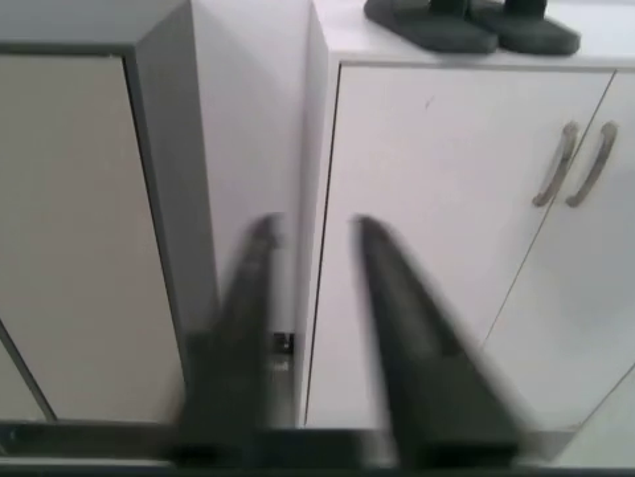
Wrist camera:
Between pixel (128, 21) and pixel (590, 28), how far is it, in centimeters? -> 53.7cm
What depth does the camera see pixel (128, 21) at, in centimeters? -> 48.0cm
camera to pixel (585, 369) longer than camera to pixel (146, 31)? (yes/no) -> Yes
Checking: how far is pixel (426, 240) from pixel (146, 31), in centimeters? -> 41.5cm
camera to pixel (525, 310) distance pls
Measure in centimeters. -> 67.6cm
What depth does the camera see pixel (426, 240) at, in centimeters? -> 57.4cm
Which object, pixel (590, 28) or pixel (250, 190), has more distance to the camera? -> Pixel (250, 190)
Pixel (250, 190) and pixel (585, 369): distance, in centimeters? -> 70.0cm
